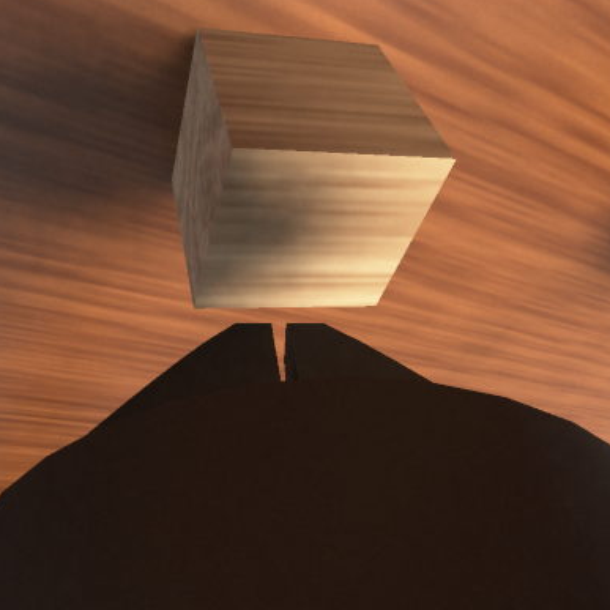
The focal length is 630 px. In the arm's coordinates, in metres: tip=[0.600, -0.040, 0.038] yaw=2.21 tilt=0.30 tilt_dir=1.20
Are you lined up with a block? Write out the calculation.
Block: at (298, 171)
Where the gripper would land: (247, 231)
Error right in the picture ≈ 0.009 m
Error up in the picture ≈ 0.014 m
Picture right, in the arm's axes = (cos(yaw), sin(yaw)) = (cos(2.21), sin(2.21)) = (-0.597, 0.803)
Picture up, in the arm's axes = (-sin(yaw), cos(yaw)) = (-0.803, -0.597)
Move = error right × picture right + error up × picture up = 0.009 × (-0.597, 0.803) + 0.014 × (-0.803, -0.597) = (-0.017, -0.001) m
New position = tip + move = (0.600, -0.040) + (-0.017, -0.001) = (0.583, -0.041) m
Length of the move = √((-0.017)² + (-0.001)²) = 0.017 m
Lined up (within 0.02 m)? 0.017 < 0.02, so yes
